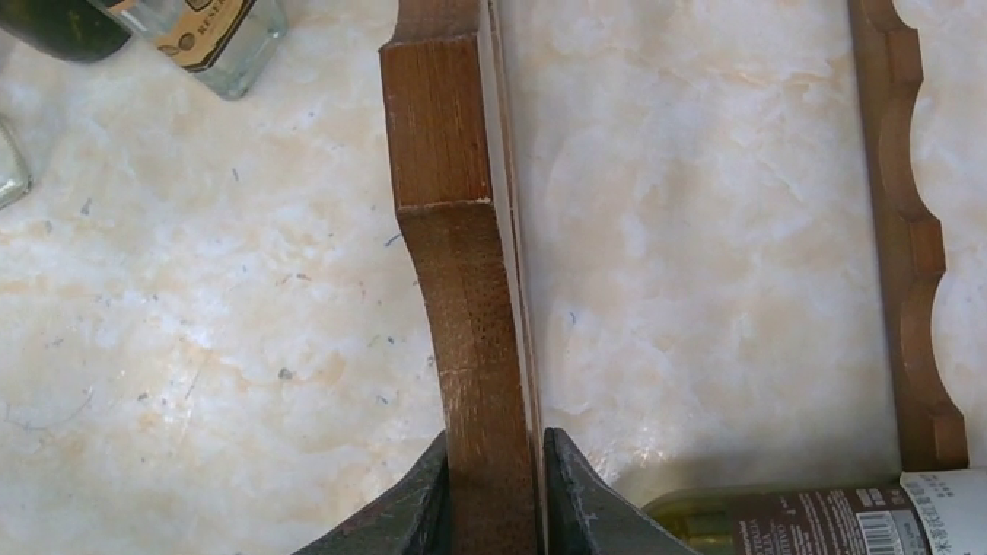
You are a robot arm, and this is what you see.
Guess how far the green labelled bottle at (971,520) is from the lens. Roughly is fine. Reply in plain English.
It's about 26 cm away.
State the lateral offset of the green labelled bottle at (971,520) with respect to the gripper tips. Roughly is fine. Reply in plain English.
Roughly 19 cm right.
